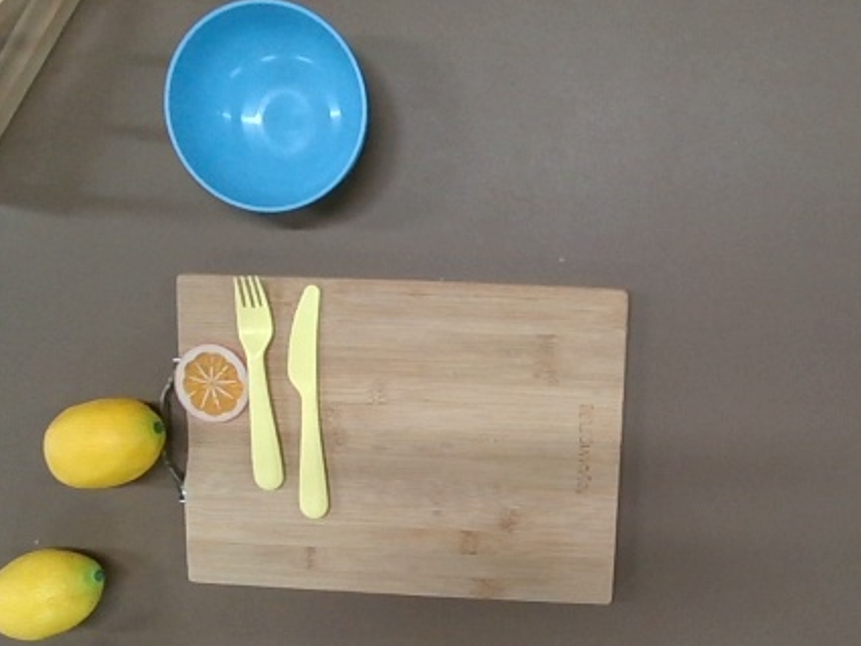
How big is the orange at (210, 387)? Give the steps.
Actual span ≈ 5.6 cm
Opposite edges: (210, 345), (210, 420)
Span in the image = 420 - 345 = 75 px
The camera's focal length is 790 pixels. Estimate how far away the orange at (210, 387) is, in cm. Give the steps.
Distance = focal length * actual span / span in the image = 790 * 5.6 / 75 = 59.0 cm
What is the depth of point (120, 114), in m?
0.565
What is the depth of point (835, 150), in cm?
55.1
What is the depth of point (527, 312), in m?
0.563
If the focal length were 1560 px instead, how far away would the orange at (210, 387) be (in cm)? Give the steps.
Distance = focal length * actual span / span in the image = 1560 * 5.6 / 75 = 116.5 cm
